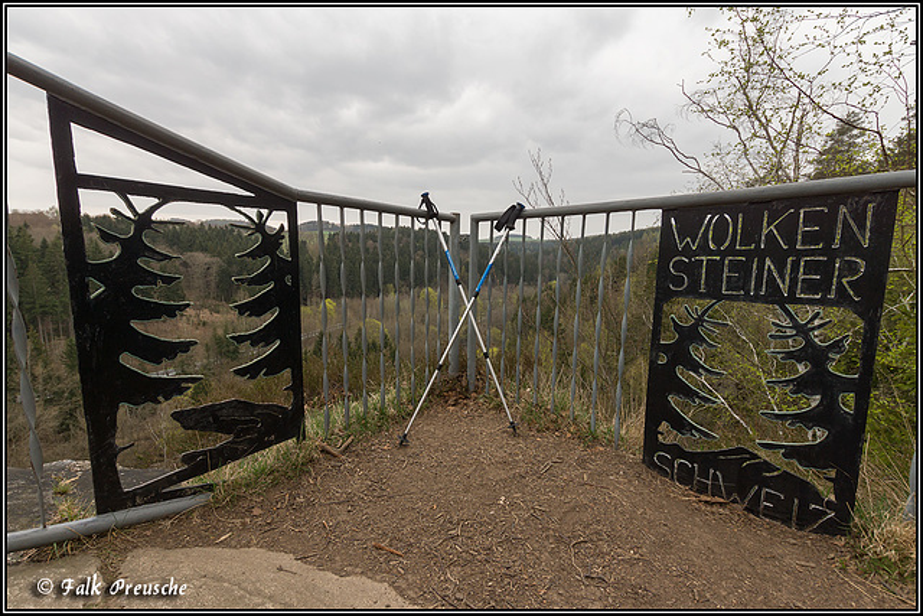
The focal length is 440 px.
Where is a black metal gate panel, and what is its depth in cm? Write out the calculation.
Location: (129, 306)
Edge pixels: (123, 127), (204, 485)
Apparent size = sqrt((204 - 123)^2 + (485 - 127)^2) = 367 px
Real size ≈ 94.9 cm
Depth = focal length * real size / apparent size = 440 * 94.9 / 367 = 113.8 cm
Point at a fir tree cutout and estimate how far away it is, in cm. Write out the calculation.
Location: (127, 339)
Edge pixels: (113, 509), (133, 204)
Apparent size = sqrt((133 - 113)^2 + (509 - 204)^2) = 306 px
Real size ≈ 77.3 cm
Depth = focal length * real size / apparent size = 440 * 77.3 / 306 = 111.2 cm
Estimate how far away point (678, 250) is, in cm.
139.7
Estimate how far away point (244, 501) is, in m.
1.295
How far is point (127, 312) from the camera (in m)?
1.126
